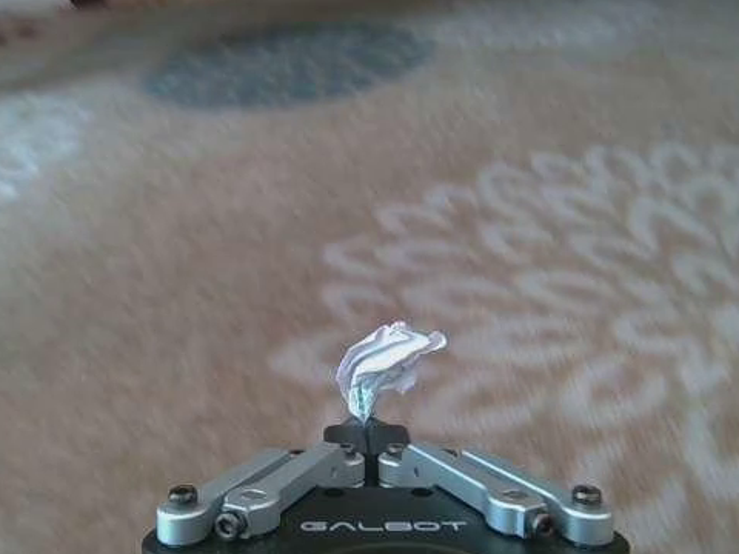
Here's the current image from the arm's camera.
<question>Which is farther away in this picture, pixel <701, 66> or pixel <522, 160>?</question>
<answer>pixel <701, 66></answer>
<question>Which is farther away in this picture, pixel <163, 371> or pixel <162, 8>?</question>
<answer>pixel <162, 8></answer>
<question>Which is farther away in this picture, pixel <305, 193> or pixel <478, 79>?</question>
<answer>pixel <478, 79></answer>
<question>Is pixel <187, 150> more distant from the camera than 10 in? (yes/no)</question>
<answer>yes</answer>
